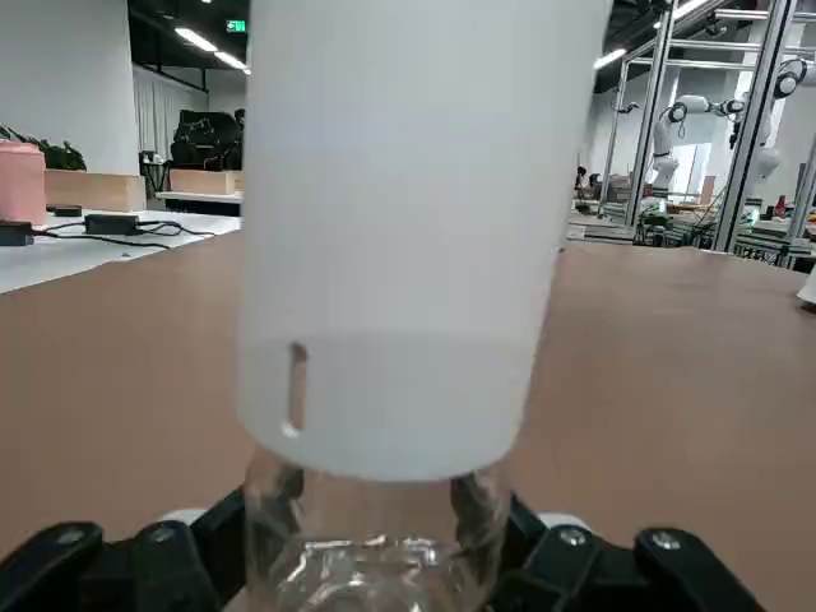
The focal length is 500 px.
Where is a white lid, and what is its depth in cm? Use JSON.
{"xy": [403, 231], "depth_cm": 8.2}
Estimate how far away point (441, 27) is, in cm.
7.3
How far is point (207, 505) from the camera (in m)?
0.201
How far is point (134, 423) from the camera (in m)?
0.259
